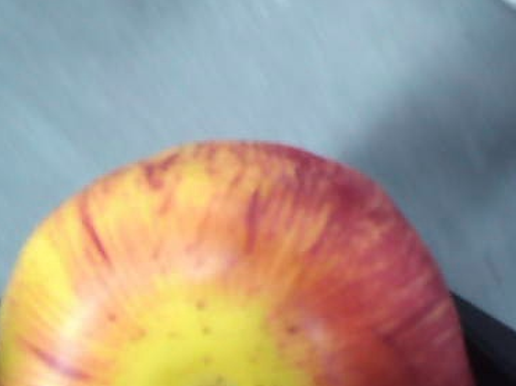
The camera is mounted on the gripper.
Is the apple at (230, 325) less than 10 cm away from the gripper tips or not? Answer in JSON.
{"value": true}
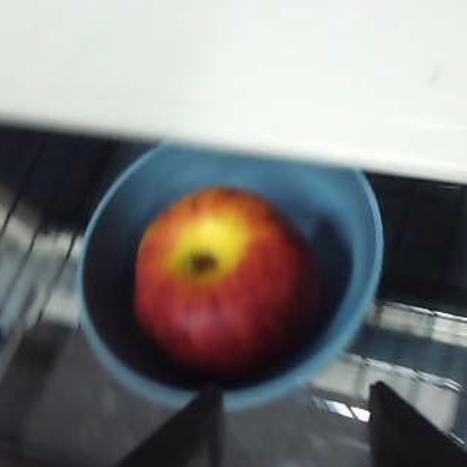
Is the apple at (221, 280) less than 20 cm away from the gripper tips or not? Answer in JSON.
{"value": true}
